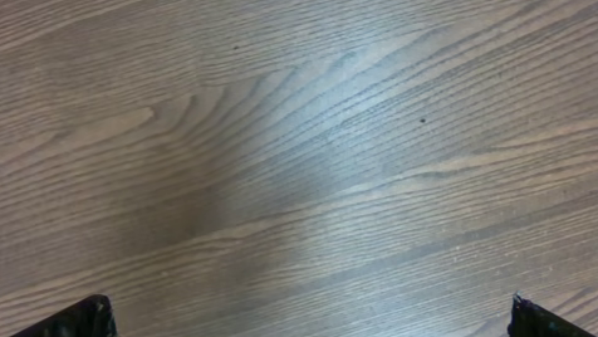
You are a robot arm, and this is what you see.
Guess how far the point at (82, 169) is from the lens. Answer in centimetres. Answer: 36.8 cm
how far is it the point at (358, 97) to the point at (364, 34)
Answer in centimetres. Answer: 5.7 cm
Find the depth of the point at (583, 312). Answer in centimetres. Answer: 38.9 cm
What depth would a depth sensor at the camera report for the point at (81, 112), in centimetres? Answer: 36.6 cm
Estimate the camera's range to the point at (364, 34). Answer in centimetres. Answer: 37.0 cm
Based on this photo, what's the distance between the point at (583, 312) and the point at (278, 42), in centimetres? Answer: 39.7 cm
